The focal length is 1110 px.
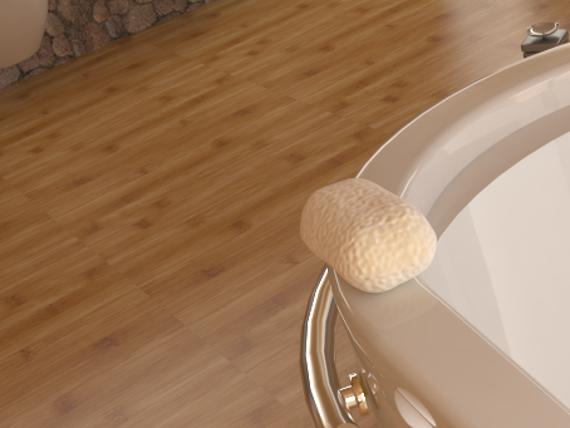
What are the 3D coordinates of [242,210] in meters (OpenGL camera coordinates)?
(-0.11, 0.01, -2.89)

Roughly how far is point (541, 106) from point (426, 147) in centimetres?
21

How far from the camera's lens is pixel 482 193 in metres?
1.42

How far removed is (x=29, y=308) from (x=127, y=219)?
1.33 ft

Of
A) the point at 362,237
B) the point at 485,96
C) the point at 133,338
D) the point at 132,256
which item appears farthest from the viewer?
the point at 132,256

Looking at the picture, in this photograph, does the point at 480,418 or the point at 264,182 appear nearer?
the point at 480,418

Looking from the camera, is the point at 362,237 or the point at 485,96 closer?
the point at 362,237

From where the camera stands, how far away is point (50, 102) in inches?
159

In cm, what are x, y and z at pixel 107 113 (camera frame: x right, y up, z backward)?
(-60, 34, -378)

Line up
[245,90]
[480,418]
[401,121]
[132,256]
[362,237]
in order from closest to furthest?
1. [480,418]
2. [362,237]
3. [132,256]
4. [401,121]
5. [245,90]

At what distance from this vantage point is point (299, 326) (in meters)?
2.35

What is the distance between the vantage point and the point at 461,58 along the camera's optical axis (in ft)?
11.2

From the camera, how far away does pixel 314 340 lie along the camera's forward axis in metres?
1.26

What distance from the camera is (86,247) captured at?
116 inches

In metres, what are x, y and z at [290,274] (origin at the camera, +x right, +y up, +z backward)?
(0.01, -0.14, -2.55)

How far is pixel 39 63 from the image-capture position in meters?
4.34

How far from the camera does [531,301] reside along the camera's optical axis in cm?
149

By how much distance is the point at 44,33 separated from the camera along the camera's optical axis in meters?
4.31

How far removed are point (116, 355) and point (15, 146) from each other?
1487 millimetres

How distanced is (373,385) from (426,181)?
1.00 feet

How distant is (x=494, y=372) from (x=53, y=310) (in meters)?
1.86

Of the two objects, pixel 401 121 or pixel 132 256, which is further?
pixel 401 121

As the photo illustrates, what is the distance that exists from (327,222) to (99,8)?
347cm
